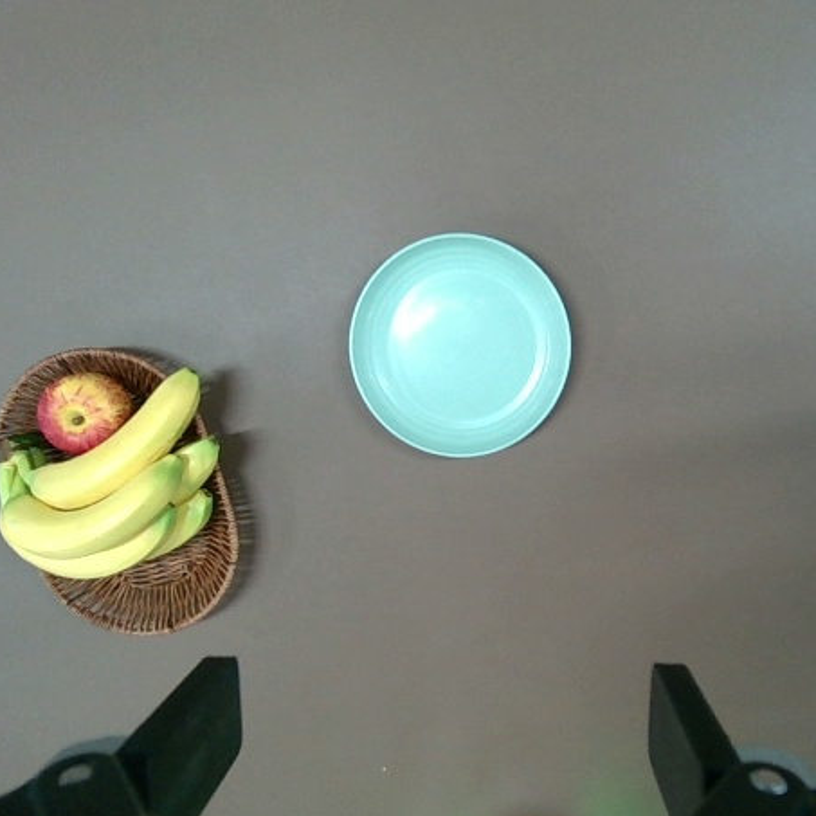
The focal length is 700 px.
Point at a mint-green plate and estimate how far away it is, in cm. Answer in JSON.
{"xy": [458, 334], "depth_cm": 64.4}
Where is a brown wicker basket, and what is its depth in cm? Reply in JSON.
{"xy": [173, 589], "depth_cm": 68.9}
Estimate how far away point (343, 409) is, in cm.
66.4
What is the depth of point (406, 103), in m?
0.614
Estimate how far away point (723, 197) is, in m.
0.621
